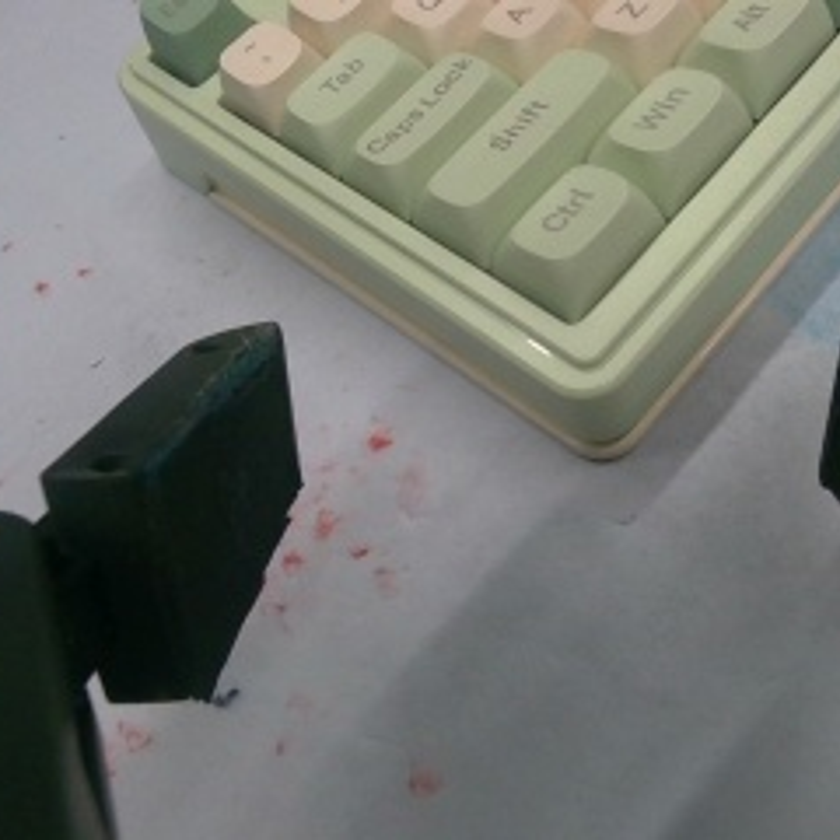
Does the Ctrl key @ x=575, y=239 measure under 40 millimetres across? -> Yes
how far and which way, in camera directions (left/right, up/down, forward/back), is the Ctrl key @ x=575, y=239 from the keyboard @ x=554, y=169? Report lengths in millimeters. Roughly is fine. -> Right: 3 millimetres, down: 14 millimetres, back: 11 millimetres
